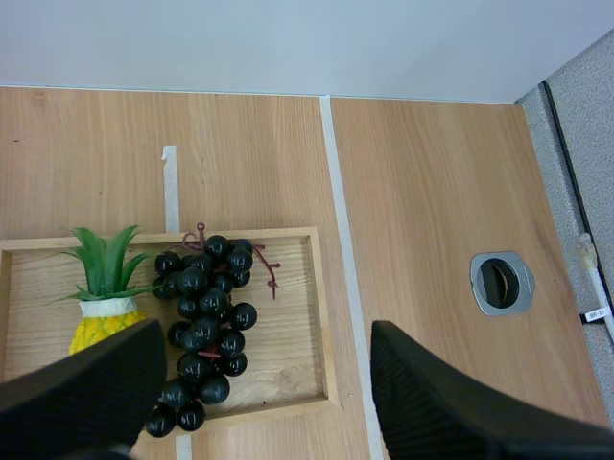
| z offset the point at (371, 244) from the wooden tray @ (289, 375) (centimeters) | 5.6 |
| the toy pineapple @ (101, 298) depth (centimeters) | 25.8 |
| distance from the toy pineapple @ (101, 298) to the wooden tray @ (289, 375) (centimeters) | 16.5 |
